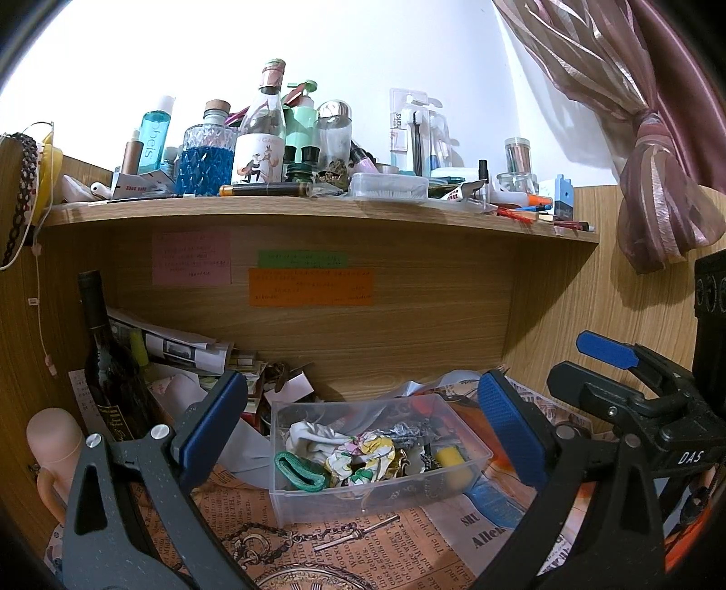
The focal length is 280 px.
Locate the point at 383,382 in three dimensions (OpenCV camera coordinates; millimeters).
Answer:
(40, 174, 523)

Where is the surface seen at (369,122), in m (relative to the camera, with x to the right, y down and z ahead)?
(0.010, -0.306, 0.433)

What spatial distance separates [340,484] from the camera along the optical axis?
0.249 metres

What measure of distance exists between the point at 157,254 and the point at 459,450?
1.834 feet

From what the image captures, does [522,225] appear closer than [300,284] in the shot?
Yes

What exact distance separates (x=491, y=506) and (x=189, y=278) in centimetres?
55.6

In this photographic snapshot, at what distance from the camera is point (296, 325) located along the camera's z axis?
0.459 metres

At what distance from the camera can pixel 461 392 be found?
572 millimetres

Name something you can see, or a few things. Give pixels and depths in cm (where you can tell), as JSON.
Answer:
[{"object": "floral scrunchie", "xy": [363, 454], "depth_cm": 28.6}, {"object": "clear plastic box", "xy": [313, 497]}, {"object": "white cloth", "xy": [310, 434], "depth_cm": 31.8}, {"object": "pink curtain", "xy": [657, 136]}, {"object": "green cloth roll", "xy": [301, 472], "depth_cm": 23.4}, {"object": "yellow sponge", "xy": [451, 455], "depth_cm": 32.2}]

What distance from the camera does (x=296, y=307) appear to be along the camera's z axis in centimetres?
45.3

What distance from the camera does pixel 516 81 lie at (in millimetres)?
473

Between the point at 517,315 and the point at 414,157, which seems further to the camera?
the point at 517,315

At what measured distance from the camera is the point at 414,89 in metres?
0.439

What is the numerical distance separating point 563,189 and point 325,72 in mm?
471

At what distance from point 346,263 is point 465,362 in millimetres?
339

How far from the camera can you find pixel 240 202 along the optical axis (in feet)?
0.663

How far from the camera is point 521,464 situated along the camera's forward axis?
0.063 metres

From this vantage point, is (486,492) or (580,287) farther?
(580,287)
